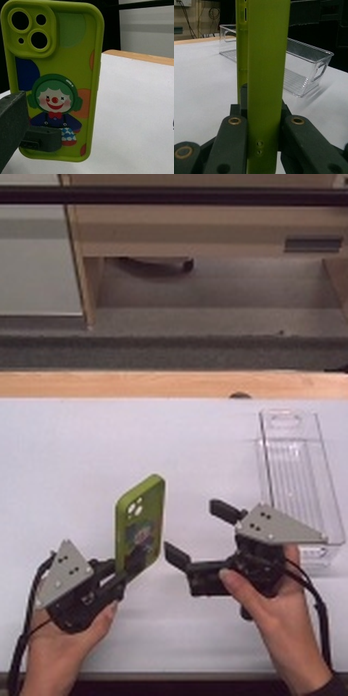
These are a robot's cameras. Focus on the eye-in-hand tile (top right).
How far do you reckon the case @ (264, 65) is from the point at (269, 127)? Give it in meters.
0.030
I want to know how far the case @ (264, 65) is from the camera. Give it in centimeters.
6.7
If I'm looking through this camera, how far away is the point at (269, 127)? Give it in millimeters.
77
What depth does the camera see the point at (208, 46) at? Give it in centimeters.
45.6
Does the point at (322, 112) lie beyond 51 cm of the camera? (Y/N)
N.
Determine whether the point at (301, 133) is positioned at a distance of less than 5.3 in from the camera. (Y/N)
Y.
